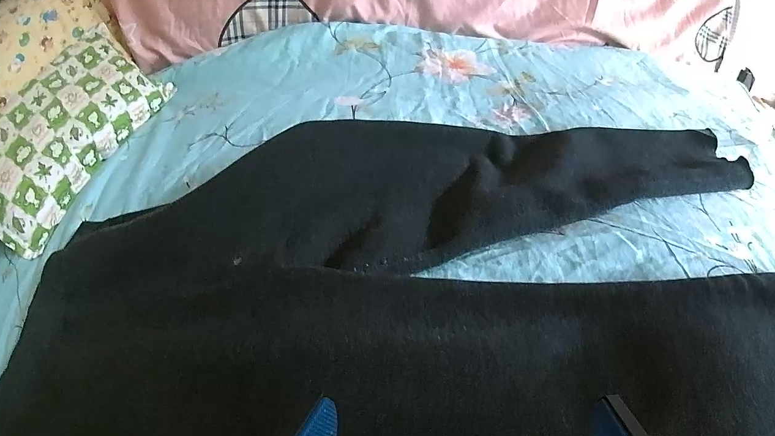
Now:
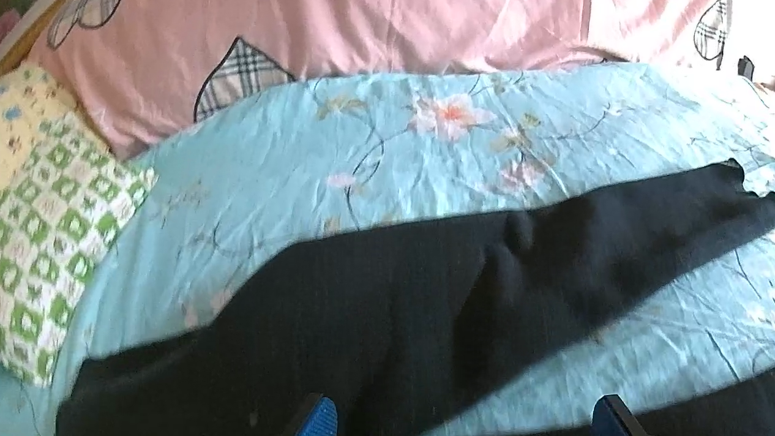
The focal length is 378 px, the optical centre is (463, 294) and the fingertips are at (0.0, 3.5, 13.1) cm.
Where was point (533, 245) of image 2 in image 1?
[513, 161]
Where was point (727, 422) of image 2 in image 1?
[680, 312]
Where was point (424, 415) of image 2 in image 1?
[395, 262]
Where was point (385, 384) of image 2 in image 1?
[363, 239]
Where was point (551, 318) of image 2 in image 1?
[520, 205]
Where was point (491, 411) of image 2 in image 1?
[457, 270]
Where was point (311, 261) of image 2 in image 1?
[314, 136]
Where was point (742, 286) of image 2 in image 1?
[701, 218]
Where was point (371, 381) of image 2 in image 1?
[350, 237]
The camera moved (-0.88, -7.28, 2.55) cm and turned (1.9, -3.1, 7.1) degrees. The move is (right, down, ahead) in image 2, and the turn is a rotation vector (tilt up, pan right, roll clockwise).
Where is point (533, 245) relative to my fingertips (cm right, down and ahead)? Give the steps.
Match in image 1: (513, 161)
Lens distortion: too large to triangulate
Estimated depth ≈ 28.1 cm
Right of the camera ≈ 5.4 cm
Down from the camera ≈ -3.7 cm
From the fingertips = (right, down, depth) − fingertips = (5.4, -3.7, 28.1) − (0.0, 3.5, 13.1) = (5.4, -7.2, 15.0) cm
Between the fingers? no
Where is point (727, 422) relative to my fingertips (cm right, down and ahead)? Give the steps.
Match in image 1: (680, 312)
Lens distortion: too large to triangulate
Estimated depth ≈ 16.0 cm
Right of the camera ≈ 14.4 cm
Down from the camera ≈ 7.0 cm
From the fingertips = (right, down, depth) − fingertips = (14.4, 7.0, 16.0) − (0.0, 3.5, 13.1) = (14.4, 3.5, 2.9) cm
Between the fingers? no
